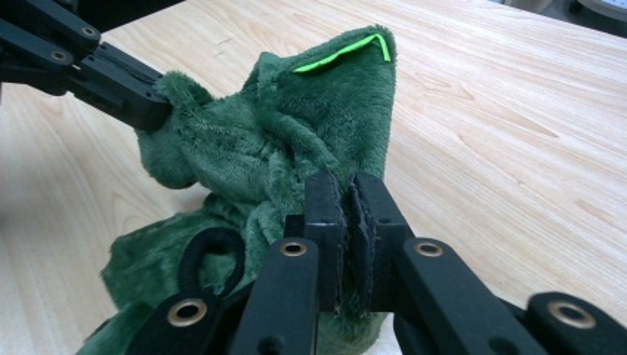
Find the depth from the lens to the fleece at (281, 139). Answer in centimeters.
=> 13.8
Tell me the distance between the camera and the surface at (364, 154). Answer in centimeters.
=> 11.3
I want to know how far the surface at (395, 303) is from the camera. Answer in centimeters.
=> 7.5
